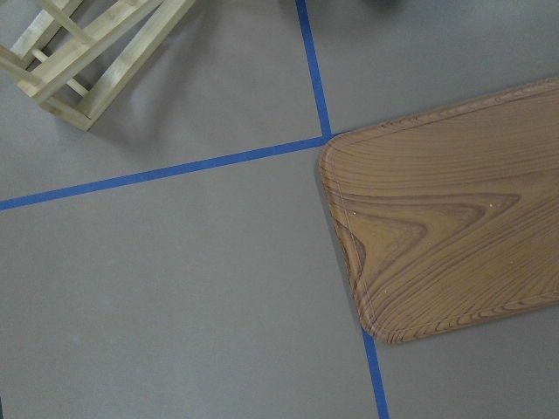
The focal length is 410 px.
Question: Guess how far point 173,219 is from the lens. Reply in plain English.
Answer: The camera is 43.0 centimeters from point 173,219.

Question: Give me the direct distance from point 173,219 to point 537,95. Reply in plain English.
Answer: Best guess: 38.8 centimeters.

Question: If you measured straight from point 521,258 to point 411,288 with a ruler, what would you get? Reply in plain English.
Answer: It's about 10.8 centimeters.

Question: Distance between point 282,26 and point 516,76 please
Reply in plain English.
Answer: That's roughly 24.7 centimeters.

